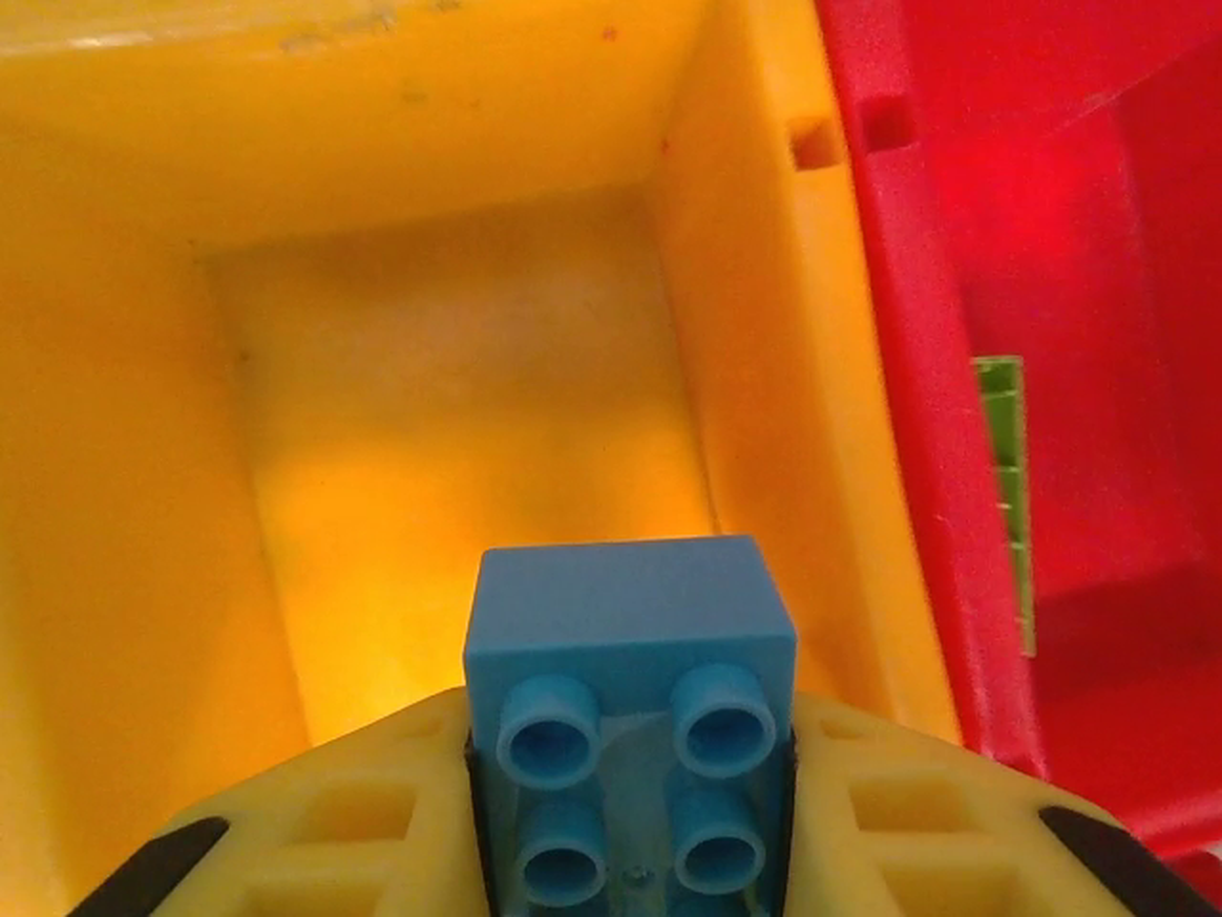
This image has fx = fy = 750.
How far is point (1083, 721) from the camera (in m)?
0.17
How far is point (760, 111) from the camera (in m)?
0.09
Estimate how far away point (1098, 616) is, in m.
0.18
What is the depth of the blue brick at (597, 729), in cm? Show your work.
Real size ≈ 3.0 cm
Edges: (473, 734), (789, 723)
Size in pixels = √((789 - 473)² + (734 - 723)²) = 316 px
Distance = focal length · real size / size in pixels = 750 · 3.0 / 316 = 7.1 cm
